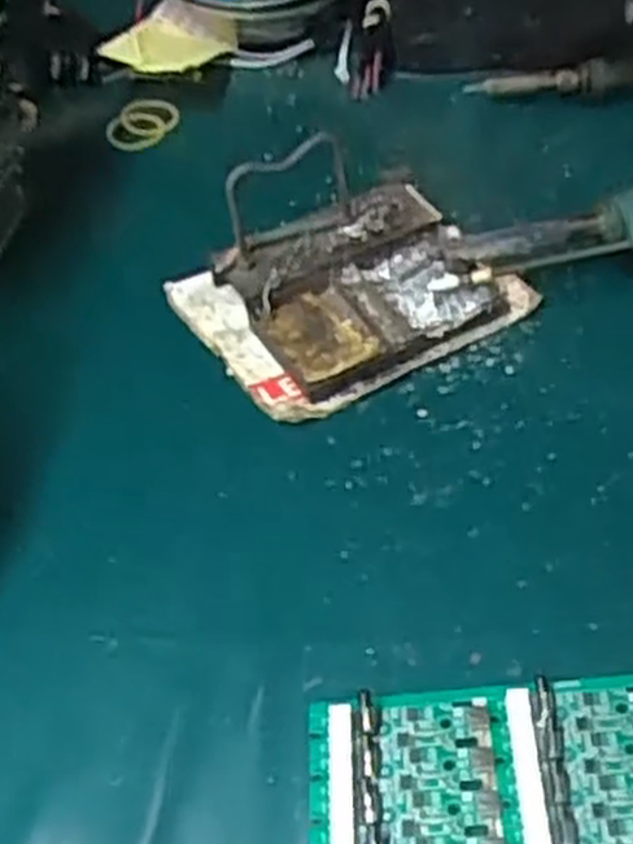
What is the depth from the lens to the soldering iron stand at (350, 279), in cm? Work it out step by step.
Opposite edges: (237, 165), (457, 351)
Real size across the line of sight: about 13.8 cm
Apparent size = sqrt((457 - 237)^2 + (351 - 165)^2) = 288 px
Focal length: about 1010 px
Distance from the camera = focal length * real size / apparent size = 1010 * 13.8 / 288 = 48.4 cm
